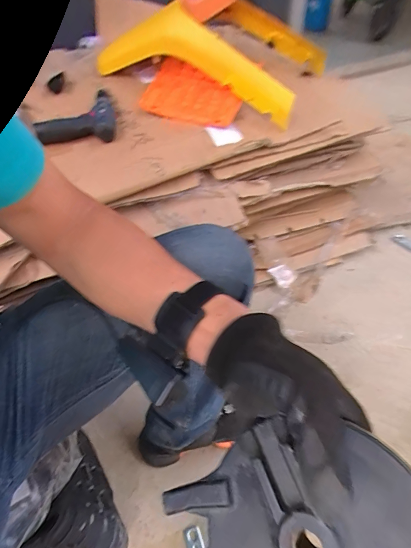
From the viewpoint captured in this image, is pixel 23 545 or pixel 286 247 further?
pixel 286 247

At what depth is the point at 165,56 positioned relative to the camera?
101.2 cm

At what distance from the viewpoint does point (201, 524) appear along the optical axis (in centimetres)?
57.6

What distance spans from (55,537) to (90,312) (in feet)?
1.026

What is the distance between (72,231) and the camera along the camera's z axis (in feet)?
1.005

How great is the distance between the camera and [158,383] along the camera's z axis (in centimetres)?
26.7

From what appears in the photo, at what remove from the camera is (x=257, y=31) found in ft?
3.676

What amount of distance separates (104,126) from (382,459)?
2.768 ft

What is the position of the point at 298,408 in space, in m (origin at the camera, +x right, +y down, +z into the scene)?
(0.051, 0.073, 0.190)

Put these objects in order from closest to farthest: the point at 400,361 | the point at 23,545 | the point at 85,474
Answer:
1. the point at 23,545
2. the point at 85,474
3. the point at 400,361

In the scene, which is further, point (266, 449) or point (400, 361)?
point (400, 361)

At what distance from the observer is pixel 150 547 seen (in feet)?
1.846

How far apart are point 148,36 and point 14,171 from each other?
0.982 metres

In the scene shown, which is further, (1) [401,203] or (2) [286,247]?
(1) [401,203]

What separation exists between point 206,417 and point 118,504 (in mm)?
254

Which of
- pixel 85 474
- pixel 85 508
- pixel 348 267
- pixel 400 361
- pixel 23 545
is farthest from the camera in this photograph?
pixel 348 267

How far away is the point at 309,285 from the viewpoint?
96.9 centimetres

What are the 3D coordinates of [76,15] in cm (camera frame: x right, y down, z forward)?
(-50.0, -99.2, 132.5)

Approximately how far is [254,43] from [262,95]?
507 millimetres

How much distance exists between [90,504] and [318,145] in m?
0.912

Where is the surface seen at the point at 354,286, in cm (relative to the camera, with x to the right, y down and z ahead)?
(39.7, 3.3, 94.7)

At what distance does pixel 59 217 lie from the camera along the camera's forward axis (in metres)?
0.303

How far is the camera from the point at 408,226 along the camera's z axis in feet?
3.673
